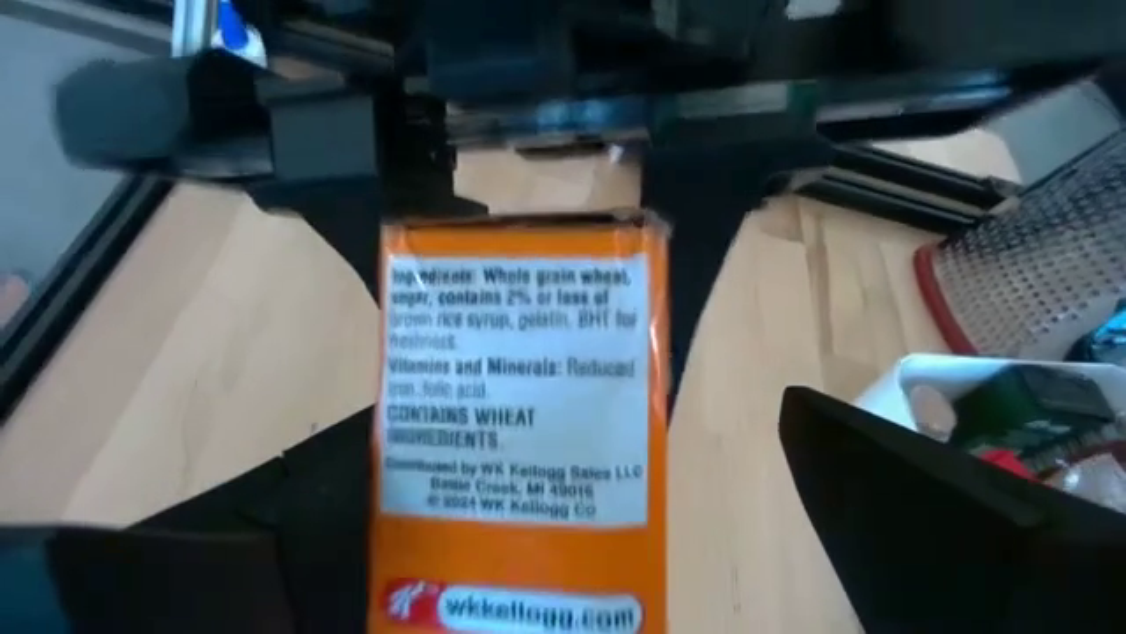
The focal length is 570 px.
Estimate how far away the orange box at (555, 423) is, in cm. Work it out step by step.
Physical size: about 4.0 cm
Edge pixels: (375, 422), (665, 424)
Apparent size = sqrt((665 - 375)^2 + (424 - 422)^2) = 290 px
Depth = focal length * physical size / apparent size = 570 * 4.0 / 290 = 7.9 cm
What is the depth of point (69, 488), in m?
0.279
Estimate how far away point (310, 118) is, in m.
0.106
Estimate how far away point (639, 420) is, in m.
0.074
